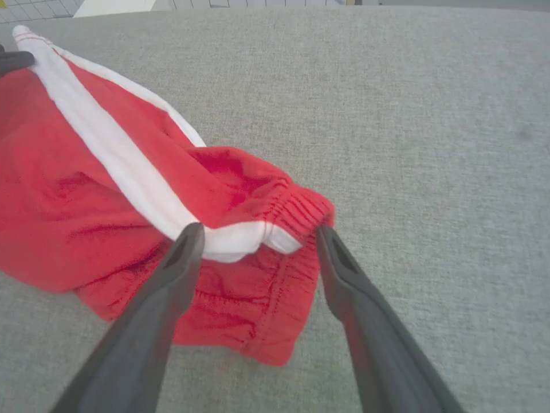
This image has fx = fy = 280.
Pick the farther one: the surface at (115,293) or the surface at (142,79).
surface at (142,79)
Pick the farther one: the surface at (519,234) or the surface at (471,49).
surface at (471,49)
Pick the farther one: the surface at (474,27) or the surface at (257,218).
surface at (474,27)
